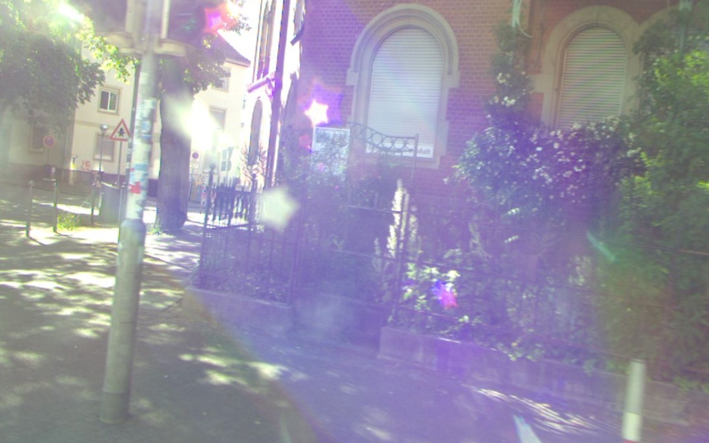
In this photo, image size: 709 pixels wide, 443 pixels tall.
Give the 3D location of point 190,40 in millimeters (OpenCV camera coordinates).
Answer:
(-963, -1023, 3875)

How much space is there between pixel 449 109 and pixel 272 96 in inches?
521

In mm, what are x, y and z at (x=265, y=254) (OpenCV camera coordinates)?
(-1002, 357, 7424)

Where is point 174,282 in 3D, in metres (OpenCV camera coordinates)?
(-2.41, 0.80, 8.90)

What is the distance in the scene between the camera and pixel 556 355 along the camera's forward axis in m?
5.33

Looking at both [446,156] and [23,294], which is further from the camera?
[446,156]

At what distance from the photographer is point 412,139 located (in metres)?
12.2

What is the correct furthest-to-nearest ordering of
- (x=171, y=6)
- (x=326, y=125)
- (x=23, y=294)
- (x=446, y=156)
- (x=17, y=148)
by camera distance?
1. (x=17, y=148)
2. (x=446, y=156)
3. (x=326, y=125)
4. (x=23, y=294)
5. (x=171, y=6)

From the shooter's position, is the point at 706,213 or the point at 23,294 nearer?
the point at 706,213

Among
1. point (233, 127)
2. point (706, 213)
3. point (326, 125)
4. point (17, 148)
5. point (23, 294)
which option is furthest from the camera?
point (233, 127)

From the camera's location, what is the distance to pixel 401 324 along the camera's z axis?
627 centimetres

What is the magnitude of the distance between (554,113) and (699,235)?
20.6 ft

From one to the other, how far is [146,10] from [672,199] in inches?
166

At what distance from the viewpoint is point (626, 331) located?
5.28 m

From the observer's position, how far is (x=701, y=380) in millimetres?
4909

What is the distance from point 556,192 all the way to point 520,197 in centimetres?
52

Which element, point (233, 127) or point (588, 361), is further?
point (233, 127)

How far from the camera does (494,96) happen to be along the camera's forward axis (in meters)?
9.35

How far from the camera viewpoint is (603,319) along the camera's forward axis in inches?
218

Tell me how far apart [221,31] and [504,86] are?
6.18 metres

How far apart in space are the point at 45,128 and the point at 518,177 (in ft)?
137

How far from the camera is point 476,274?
640 centimetres

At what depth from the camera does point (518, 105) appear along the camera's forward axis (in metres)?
8.95
